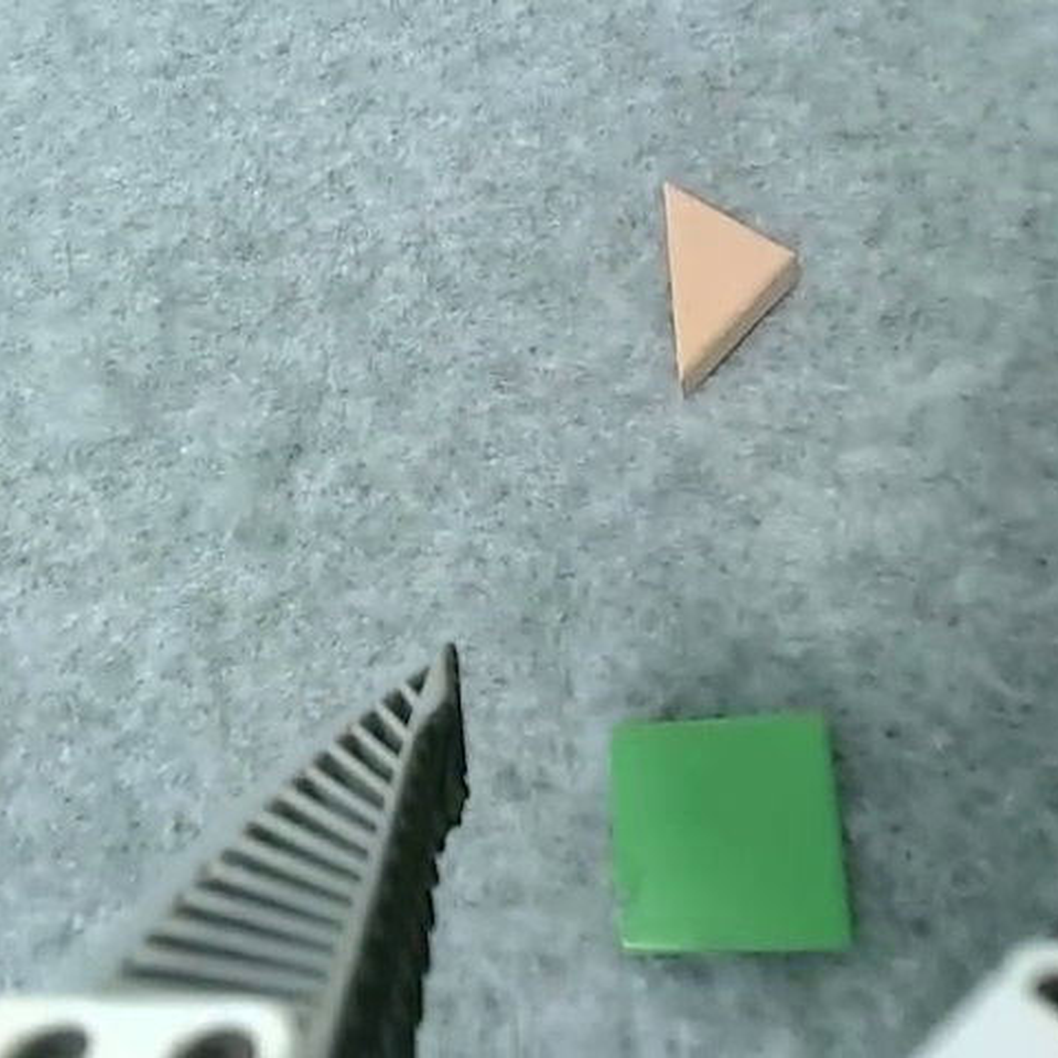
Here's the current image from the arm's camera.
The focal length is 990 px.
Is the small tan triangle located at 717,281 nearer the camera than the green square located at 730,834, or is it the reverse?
green square
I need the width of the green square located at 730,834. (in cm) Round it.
4
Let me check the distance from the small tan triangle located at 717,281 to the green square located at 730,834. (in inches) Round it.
4
